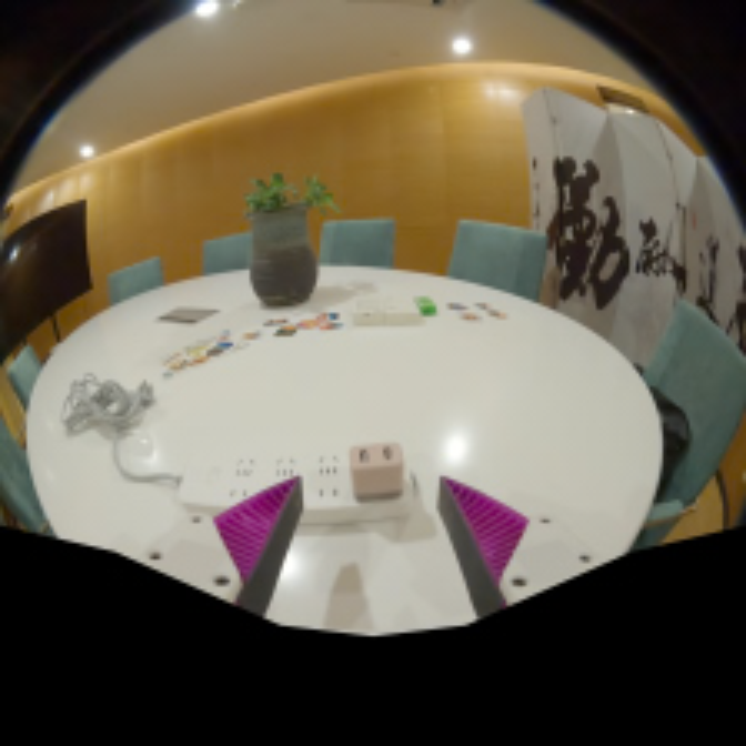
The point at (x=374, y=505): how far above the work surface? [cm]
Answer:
About 2.8 cm.
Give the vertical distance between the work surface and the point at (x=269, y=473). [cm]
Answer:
About 3.1 cm.
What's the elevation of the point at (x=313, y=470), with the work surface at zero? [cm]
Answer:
About 2.9 cm.
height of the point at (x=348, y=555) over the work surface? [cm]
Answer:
About 0.0 cm.
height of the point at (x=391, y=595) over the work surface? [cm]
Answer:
About 0.0 cm.
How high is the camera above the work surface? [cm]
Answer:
About 23.6 cm.
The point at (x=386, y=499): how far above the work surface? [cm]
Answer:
About 3.0 cm.
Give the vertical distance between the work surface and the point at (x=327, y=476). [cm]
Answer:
About 2.9 cm.
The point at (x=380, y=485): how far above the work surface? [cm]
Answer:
About 5.0 cm.
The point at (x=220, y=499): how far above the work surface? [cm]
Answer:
About 3.3 cm.
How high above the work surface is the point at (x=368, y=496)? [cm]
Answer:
About 3.3 cm.
